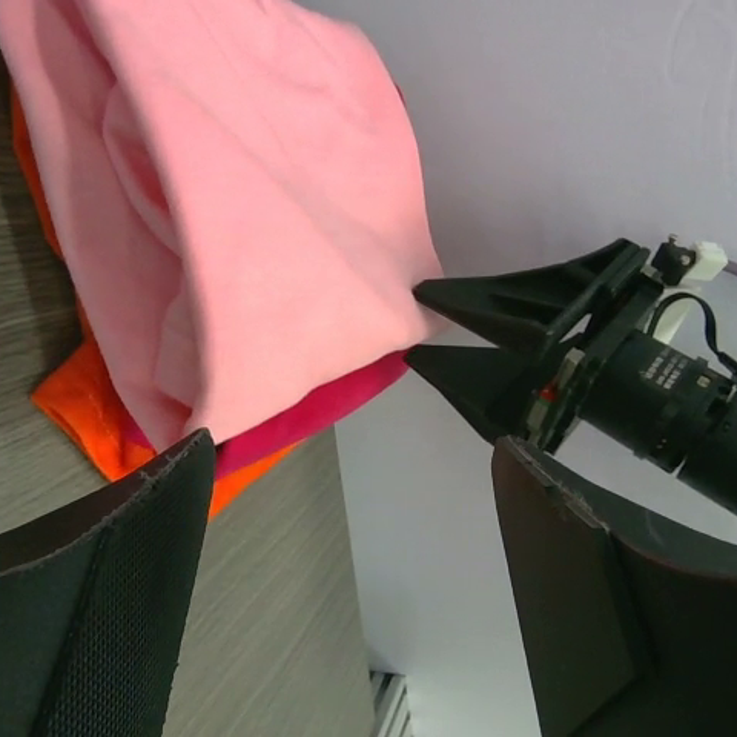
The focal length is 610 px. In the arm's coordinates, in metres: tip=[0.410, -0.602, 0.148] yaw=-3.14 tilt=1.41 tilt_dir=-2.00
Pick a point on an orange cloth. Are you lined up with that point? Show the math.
Orange cloth: pixel (79, 398)
Where the gripper would land if it went straight down: (2, 461)
Error right in the image ≈ 0.018 m
Error up in the image ≈ 0.023 m
Image right, in the arm's axes = (cos(yaw), sin(yaw)) = (cos(-3.14), sin(-3.14)) = (-1.000, -0.002)
Image up, in the arm's axes = (-sin(yaw), cos(yaw)) = (0.002, -1.000)
Move = error right × image right + error up × image up = 0.018 × (-1.000, -0.002) + 0.023 × (0.002, -1.000) = (-0.018, -0.023) m
New position = tip + move = (0.410, -0.602) + (-0.018, -0.023) = (0.392, -0.625) m
Length of the move = √((-0.018)² + (-0.023)²) = 0.029 m
Lined up (within 0.02 m)? 0.029 ≥ 0.02, so no
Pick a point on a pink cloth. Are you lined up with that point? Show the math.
Pink cloth: pixel (224, 146)
Where the gripper would land if it went straight down: (2, 461)
Error right in the image ≈ 0.003 m
Error up in the image ≈ 0.097 m
Image right, in the arm's axes = (cos(yaw), sin(yaw)) = (cos(-3.14), sin(-3.14)) = (-1.000, -0.002)
Image up, in the arm's axes = (-sin(yaw), cos(yaw)) = (0.002, -1.000)
Move = error right × image right + error up × image up = 0.003 × (-1.000, -0.002) + 0.097 × (0.002, -1.000) = (-0.003, -0.097) m
New position = tip + move = (0.410, -0.602) + (-0.003, -0.097) = (0.407, -0.699) m
Length of the move = √((-0.003)² + (-0.097)²) = 0.097 m
Lined up (within 0.02 m)? 0.097 ≥ 0.02, so no
